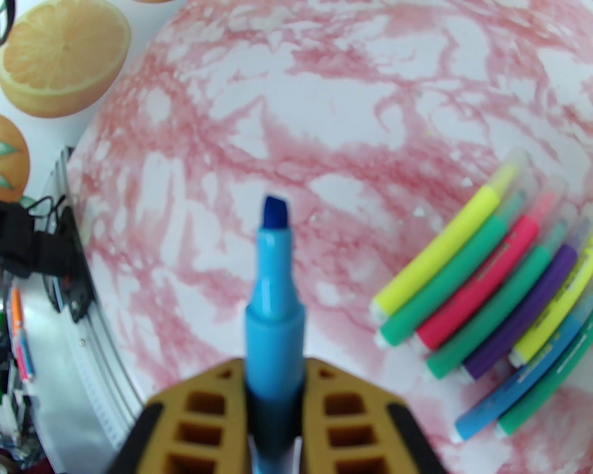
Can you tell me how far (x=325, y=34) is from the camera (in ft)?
0.80

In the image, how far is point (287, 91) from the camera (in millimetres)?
246

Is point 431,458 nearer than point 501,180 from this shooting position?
Yes

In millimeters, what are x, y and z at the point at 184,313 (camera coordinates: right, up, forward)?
(-77, -74, 242)

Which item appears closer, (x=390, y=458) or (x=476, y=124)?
(x=390, y=458)

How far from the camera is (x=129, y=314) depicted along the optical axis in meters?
0.28

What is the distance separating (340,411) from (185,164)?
26.4 centimetres

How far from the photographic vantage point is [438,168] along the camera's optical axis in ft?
0.56

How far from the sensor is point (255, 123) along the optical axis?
25.4 centimetres

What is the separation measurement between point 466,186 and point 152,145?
31.7 cm

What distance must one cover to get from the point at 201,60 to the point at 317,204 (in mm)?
253

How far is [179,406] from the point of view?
60mm

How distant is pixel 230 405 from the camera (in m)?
0.06

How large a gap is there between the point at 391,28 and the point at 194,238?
25.1 centimetres

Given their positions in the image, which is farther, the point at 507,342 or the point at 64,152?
the point at 64,152

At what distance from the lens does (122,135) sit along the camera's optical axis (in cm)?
38.0

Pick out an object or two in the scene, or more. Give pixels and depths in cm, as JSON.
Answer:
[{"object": "stiff blue pen", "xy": [274, 296], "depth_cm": 6.4}]

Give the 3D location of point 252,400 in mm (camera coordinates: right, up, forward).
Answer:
(-6, -44, 69)
